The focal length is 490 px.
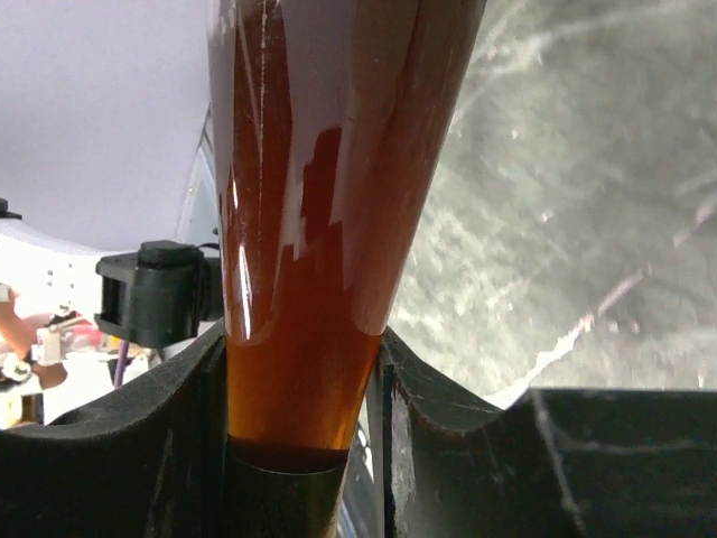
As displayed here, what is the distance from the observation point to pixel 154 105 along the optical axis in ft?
1.98

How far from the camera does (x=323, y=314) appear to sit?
0.11 m

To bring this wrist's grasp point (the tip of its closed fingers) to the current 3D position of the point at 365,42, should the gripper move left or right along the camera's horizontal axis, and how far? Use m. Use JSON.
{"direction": "right", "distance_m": 0.017}

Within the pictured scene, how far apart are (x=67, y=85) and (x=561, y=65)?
0.54m

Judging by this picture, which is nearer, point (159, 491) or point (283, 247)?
point (159, 491)

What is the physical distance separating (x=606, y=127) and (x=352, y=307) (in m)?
0.17

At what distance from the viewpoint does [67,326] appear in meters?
0.91

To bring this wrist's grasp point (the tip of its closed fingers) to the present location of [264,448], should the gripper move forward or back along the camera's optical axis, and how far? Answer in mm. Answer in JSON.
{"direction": "back", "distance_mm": 30}

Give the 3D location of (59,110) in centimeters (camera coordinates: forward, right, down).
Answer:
(55.3, -35.8, -19.0)

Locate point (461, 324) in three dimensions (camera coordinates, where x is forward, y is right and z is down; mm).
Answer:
(282, 58, 32)

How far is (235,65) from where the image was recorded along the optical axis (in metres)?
0.09

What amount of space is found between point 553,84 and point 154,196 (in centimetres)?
60.5

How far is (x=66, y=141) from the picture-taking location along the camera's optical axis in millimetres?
582

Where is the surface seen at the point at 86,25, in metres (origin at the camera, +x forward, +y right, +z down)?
(0.506, -0.297, -0.266)

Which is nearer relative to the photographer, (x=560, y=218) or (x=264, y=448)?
(x=264, y=448)

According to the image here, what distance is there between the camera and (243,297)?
110 mm

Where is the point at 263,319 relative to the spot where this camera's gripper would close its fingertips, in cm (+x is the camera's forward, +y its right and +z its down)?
(-3.9, -0.6, -0.6)

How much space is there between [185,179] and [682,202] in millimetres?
643

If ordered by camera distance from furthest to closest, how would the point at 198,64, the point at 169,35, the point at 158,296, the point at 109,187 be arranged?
the point at 109,187 > the point at 198,64 > the point at 169,35 > the point at 158,296

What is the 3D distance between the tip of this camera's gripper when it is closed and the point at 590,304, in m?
0.14

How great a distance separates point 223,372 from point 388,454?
0.04 metres

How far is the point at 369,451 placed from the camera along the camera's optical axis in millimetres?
347

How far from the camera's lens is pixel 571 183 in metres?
0.23

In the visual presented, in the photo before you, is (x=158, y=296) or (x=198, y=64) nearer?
(x=158, y=296)

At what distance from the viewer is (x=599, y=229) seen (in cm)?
21.7

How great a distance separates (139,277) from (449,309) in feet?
0.81

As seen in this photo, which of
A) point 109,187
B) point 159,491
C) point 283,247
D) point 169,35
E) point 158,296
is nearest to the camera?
point 159,491
